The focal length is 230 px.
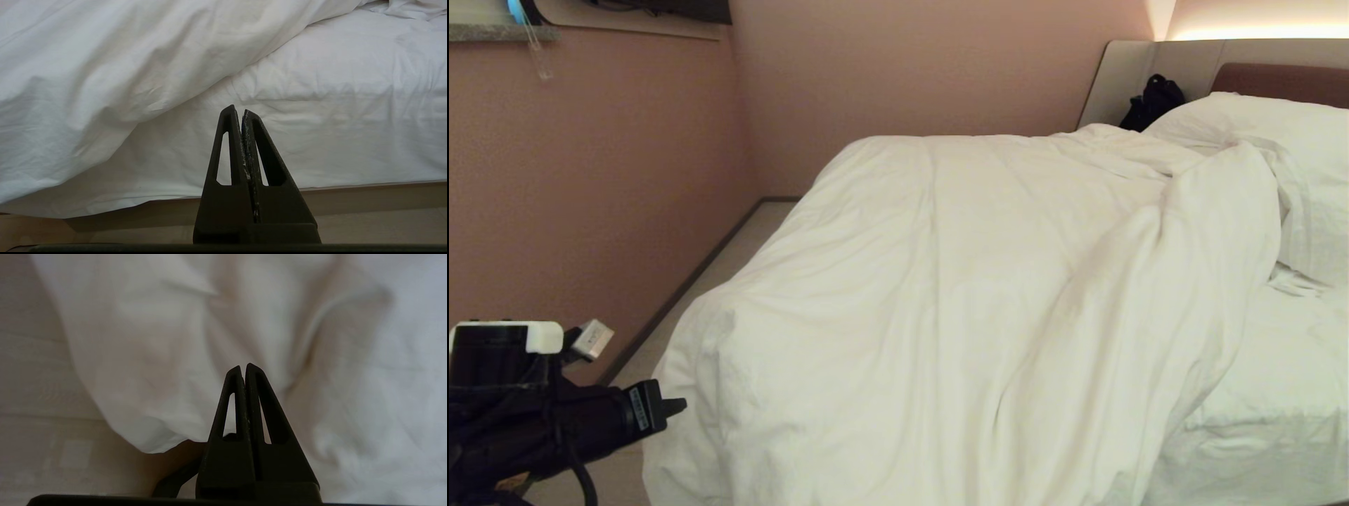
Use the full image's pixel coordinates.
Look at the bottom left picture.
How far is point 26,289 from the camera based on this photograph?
1.843 feet

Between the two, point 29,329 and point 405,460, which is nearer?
point 405,460

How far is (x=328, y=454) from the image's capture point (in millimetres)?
138

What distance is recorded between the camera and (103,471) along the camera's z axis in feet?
2.04

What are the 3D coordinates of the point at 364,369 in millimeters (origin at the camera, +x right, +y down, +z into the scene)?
(72, -7, 116)

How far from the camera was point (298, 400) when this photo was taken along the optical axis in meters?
0.14

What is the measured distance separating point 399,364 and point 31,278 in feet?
2.54

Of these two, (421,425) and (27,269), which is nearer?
(421,425)

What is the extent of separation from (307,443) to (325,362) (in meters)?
0.05

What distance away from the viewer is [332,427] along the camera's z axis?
0.433 feet

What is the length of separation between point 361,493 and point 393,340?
0.328ft

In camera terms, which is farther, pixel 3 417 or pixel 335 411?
pixel 3 417

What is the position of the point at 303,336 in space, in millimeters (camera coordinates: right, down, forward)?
(44, -26, 126)

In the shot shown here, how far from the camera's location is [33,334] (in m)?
0.56

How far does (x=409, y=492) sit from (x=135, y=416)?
0.20 m

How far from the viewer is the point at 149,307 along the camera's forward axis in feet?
0.44

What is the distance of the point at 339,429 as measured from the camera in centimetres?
13.1

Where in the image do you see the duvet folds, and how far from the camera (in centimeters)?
(313, 341), 12.6 centimeters
